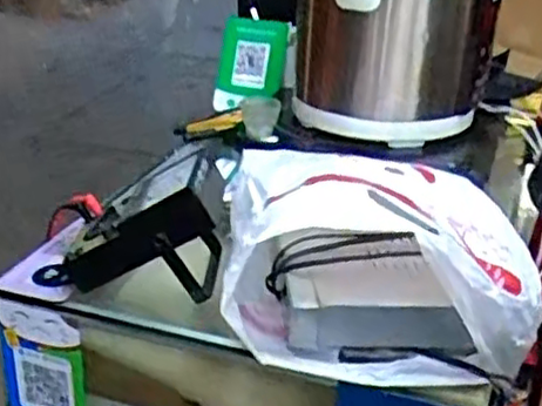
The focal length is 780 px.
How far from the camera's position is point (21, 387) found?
829 millimetres

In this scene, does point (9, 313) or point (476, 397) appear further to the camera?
point (9, 313)

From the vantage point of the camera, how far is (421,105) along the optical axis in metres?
1.094

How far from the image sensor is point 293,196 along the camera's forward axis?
0.652 metres

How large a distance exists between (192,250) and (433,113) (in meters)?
0.479

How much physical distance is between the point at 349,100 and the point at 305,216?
0.490m

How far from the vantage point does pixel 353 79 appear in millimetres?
1086

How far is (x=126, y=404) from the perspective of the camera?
2.974 ft

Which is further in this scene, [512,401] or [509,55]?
[509,55]

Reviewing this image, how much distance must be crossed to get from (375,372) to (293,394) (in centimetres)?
16.0

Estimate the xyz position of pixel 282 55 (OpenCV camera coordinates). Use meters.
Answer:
(0.018, -0.252, 1.360)

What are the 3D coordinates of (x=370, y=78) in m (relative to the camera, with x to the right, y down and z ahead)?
(0.134, -0.169, 1.083)

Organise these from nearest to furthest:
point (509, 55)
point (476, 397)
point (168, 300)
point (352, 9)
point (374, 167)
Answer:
point (476, 397)
point (374, 167)
point (168, 300)
point (352, 9)
point (509, 55)

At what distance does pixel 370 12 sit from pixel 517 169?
0.427 m

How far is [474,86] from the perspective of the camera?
3.597 ft

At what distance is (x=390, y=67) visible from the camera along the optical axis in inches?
42.38

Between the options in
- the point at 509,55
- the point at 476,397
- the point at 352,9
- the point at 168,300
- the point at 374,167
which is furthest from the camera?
the point at 509,55

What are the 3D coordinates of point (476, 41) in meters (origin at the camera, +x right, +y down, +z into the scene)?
(0.273, -0.214, 1.075)

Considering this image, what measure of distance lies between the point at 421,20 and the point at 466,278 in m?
0.498

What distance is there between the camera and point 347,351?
27.78 inches

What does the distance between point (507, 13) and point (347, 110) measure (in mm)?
288

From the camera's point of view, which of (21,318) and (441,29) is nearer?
(21,318)

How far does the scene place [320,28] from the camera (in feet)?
3.551
